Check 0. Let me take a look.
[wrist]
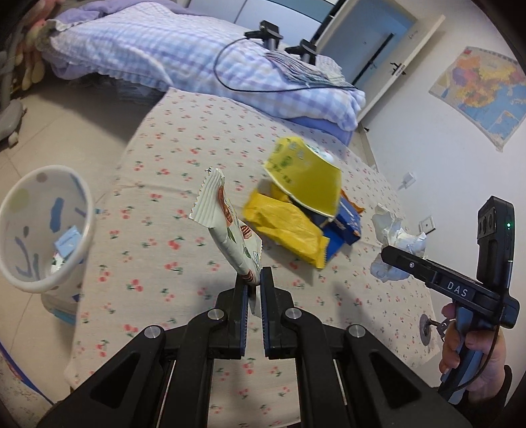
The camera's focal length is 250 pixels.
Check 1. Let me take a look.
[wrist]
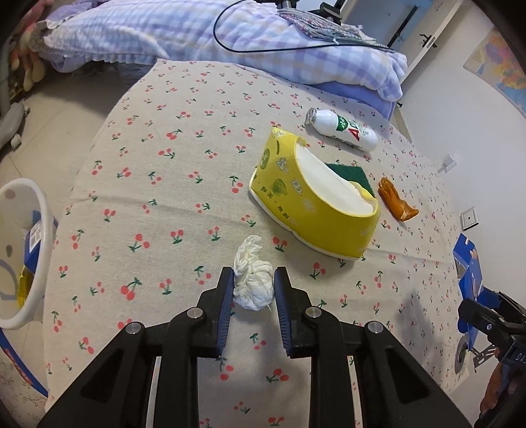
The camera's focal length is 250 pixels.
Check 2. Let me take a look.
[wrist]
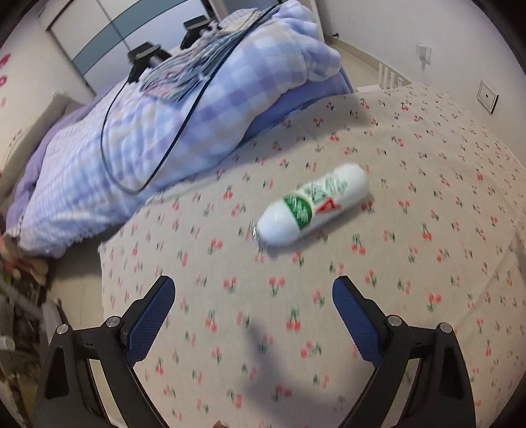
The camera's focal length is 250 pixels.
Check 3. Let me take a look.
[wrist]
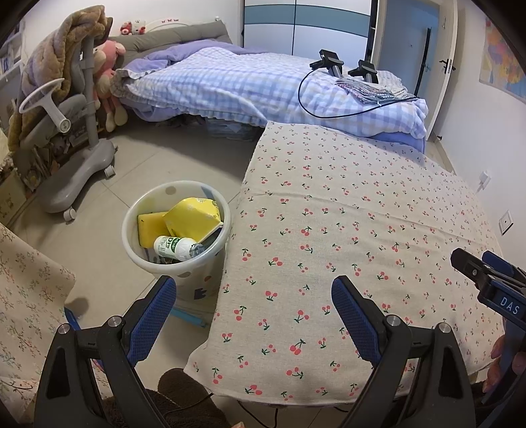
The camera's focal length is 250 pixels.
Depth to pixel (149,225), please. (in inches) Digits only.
13.2
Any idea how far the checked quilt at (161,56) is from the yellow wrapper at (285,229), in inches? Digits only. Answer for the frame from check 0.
24.8
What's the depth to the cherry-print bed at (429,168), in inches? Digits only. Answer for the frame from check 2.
7.6
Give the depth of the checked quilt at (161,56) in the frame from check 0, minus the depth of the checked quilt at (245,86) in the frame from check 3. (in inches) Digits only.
-8.9
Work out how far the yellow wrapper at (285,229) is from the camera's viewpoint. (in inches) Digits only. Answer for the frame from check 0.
10.2
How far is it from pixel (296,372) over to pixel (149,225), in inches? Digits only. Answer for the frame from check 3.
12.9
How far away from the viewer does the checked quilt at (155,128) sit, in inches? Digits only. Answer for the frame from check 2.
10.1
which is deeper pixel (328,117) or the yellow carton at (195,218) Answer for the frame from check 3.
pixel (328,117)
